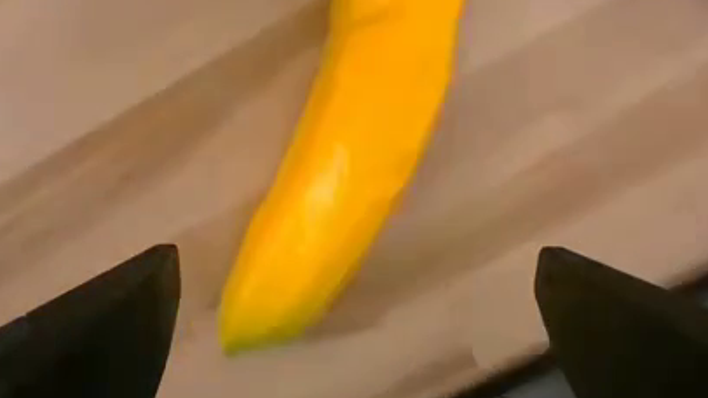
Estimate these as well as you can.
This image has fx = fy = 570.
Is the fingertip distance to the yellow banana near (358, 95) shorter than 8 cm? yes
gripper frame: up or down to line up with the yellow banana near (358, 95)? up
